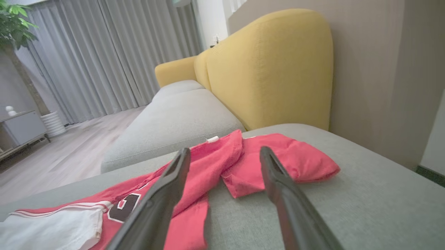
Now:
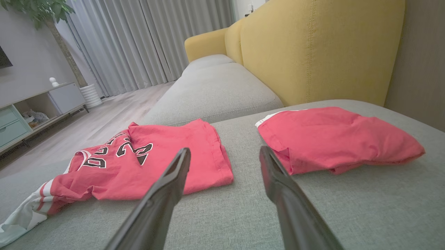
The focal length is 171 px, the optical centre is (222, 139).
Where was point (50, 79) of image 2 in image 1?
[6, 108]
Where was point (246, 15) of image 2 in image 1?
[211, 46]
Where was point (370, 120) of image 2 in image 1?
[298, 145]
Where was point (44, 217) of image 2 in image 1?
out of view
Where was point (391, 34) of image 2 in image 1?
[325, 67]
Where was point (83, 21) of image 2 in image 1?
[48, 48]
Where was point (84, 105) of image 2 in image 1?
[45, 134]
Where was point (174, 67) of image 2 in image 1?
[144, 92]
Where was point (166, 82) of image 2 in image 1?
[137, 106]
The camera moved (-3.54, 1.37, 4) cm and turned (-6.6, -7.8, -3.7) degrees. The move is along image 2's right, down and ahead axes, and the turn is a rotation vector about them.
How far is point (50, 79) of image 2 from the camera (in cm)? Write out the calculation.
In image 1: (6, 108)
Lens distortion: too large to triangulate
Estimated depth ≈ 224.9 cm
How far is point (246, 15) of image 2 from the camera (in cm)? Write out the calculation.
In image 1: (211, 46)
Lens distortion: small
Without the rotation = (211, 46) rotated by (6.6, 7.8, 3.7) degrees = (242, 19)
Disparity in x = 242 - 246 = -4 px, too small to triangulate
Estimated depth ≈ 214.0 cm
